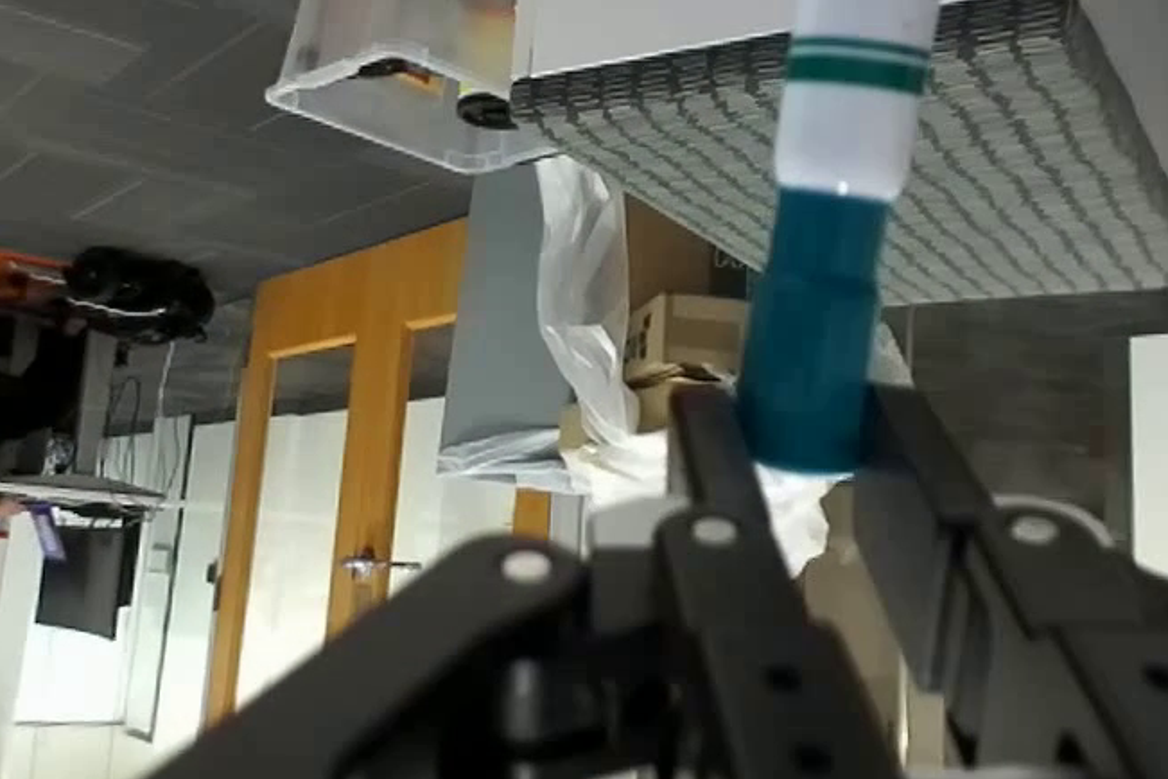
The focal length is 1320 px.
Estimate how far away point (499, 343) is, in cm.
287.6
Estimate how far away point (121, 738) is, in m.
6.222
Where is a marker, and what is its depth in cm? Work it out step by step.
Location: (858, 90)
Endpoints: (786, 60), (926, 82)
Span in pixels = √((926 − 786)² + (82 − 60)²) = 142 px
Actual span ≈ 1.7 cm
Depth = focal length × actual span ÷ span in pixels = 1320 × 1.7 ÷ 142 = 15.8 cm
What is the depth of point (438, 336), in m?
4.062
